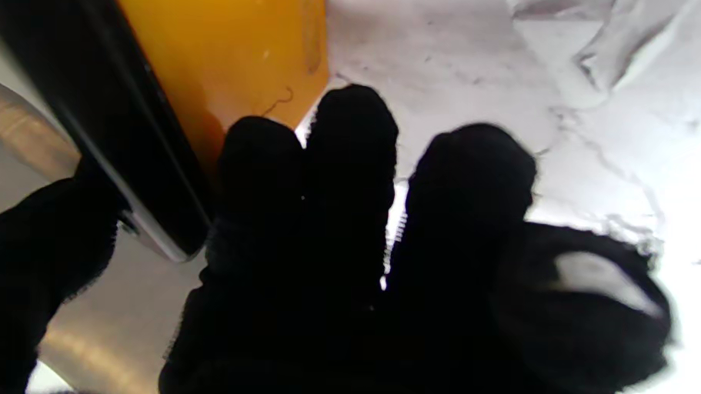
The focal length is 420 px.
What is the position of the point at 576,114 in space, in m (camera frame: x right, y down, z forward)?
(0.054, -0.020, 0.108)

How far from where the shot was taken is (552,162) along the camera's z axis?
0.409ft

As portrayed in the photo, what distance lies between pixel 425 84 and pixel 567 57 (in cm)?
3.7

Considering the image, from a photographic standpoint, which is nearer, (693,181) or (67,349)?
(693,181)

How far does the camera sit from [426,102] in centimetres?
12.9

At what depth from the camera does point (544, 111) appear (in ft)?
0.368

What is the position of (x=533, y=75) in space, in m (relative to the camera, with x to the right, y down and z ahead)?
(0.043, -0.029, 0.106)

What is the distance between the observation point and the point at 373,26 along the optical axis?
11.6cm

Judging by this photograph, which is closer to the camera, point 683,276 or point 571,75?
point 571,75

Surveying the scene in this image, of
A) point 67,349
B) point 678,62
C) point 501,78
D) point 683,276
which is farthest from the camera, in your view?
point 67,349

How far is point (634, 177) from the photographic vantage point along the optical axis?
0.379 feet

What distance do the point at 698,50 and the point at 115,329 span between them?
0.445m

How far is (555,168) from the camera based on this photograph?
0.413ft

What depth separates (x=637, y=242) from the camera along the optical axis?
13.3 centimetres

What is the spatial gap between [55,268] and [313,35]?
0.095m

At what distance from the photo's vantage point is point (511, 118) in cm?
11.9

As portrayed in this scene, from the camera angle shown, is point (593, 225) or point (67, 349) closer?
point (593, 225)

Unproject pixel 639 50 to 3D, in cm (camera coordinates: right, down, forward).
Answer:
(5.7, -2.9, 9.0)

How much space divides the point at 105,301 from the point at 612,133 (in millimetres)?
434

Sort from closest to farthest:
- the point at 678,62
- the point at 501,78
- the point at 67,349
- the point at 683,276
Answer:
1. the point at 678,62
2. the point at 501,78
3. the point at 683,276
4. the point at 67,349

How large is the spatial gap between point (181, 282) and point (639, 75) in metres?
0.412

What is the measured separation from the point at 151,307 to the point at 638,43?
42.3 centimetres

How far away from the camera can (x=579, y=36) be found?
93mm
